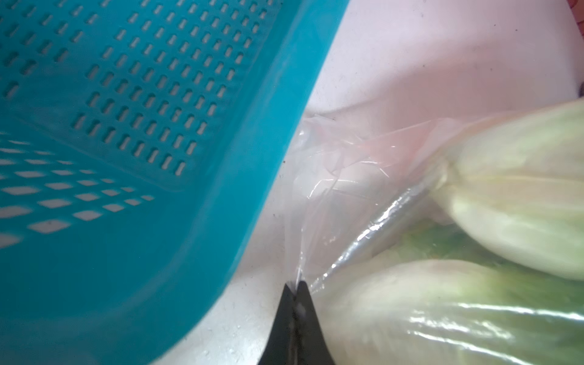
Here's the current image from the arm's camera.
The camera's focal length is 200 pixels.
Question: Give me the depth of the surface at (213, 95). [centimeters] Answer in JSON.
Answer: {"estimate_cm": 15.2}

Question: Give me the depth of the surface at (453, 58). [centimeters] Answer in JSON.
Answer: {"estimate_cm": 22.9}

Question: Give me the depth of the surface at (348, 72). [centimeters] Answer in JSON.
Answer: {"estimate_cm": 18.4}

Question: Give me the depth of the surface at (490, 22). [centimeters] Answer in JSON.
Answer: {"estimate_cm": 26.1}

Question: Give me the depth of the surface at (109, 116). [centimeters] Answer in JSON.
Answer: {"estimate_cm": 13.3}

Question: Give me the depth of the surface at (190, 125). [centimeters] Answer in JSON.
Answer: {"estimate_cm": 14.5}

